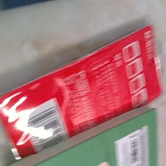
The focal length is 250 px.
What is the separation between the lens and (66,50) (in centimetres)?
19.7

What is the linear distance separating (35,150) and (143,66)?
12.6 centimetres

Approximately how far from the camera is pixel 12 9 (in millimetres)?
171

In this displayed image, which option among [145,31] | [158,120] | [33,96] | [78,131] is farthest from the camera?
[158,120]

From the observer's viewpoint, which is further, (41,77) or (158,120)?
(158,120)

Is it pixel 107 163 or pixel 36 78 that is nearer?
pixel 36 78

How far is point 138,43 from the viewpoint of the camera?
0.742 feet

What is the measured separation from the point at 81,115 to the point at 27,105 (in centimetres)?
4.7

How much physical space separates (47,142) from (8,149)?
2.7cm

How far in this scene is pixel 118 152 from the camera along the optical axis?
0.21m

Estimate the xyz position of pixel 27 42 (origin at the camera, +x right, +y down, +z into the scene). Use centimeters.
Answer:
(-3.8, -2.8, 18.0)

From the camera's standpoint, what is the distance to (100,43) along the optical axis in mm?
214

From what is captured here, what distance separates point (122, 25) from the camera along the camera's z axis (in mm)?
226

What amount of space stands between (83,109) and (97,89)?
2.0cm

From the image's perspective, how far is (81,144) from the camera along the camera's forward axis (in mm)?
190

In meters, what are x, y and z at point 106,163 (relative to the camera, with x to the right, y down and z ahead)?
(0.020, 0.070, 0.207)

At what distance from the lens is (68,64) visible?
0.608 ft
